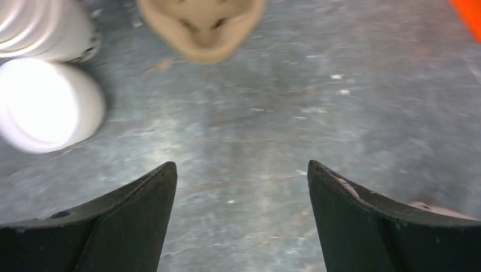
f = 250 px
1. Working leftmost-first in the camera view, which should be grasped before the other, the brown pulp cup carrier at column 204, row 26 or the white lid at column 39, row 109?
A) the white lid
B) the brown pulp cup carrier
A
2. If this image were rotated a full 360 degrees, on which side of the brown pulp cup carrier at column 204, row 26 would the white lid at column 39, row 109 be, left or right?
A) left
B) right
A
